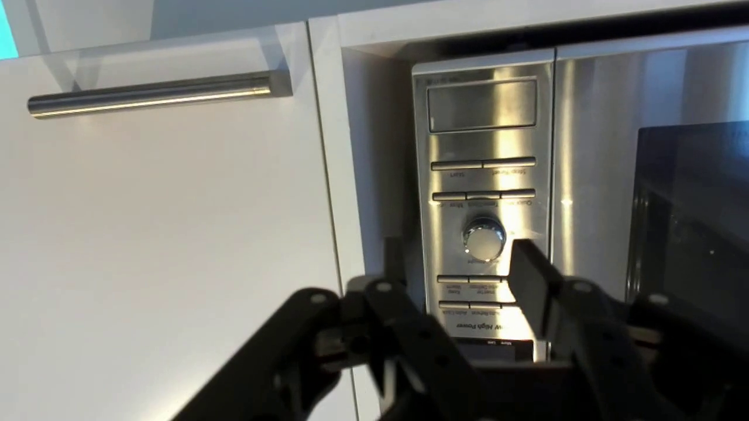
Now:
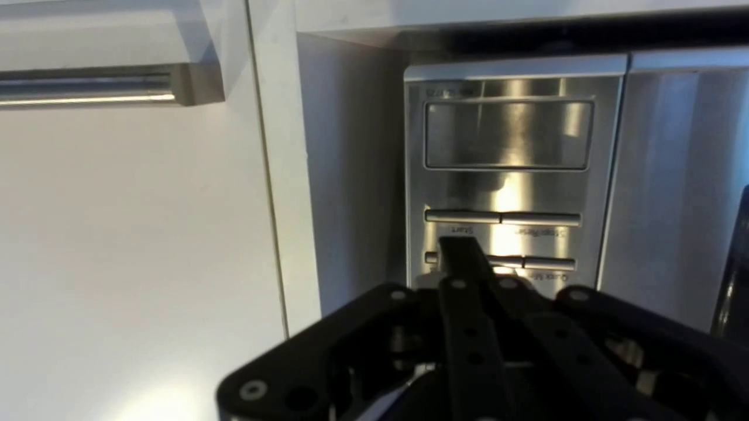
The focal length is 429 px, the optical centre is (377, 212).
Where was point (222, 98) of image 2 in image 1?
[291, 94]
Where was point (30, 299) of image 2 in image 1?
[146, 252]
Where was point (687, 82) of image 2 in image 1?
[593, 64]
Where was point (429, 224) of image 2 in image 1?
[434, 172]
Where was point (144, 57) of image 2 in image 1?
[238, 69]
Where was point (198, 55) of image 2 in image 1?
[274, 66]
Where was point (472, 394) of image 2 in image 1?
on the gripper
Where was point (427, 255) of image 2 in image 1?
[434, 195]
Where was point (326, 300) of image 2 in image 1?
[364, 234]
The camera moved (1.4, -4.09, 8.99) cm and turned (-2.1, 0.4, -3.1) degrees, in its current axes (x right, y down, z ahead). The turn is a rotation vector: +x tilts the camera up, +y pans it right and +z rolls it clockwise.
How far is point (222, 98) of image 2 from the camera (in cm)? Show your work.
Match in image 1: (291, 94)
Lens distortion: small
Without the rotation = (291, 94) rotated by (2.1, -0.4, 3.1) degrees = (294, 72)
Parallax in x = 294 - 222 = 72 px
Pixels from centre = 294 - 377 = -83 px
Depth = (focal length * move right - pixels from centre * move ahead) / parallax = (429 * 1.4 - (-83) * 8.99) / 72 = (600.6 - (-746.17)) / 72 = 1346.77 / 72 = 18.7 cm
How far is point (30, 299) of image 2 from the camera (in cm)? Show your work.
Match in image 1: (146, 252)
Lens distortion: small
Without the rotation = (146, 252) rotated by (2.1, -0.4, 3.1) degrees = (141, 224)
Parallax in x = 141 - 30 = 111 px
Pixels from centre = 141 - 377 = -236 px
Depth = (focal length * move right - pixels from centre * move ahead) / parallax = (429 * 1.4 - (-236) * 8.99) / 111 = (600.6 - (-2121.64)) / 111 = 2722.24 / 111 = 24.5 cm
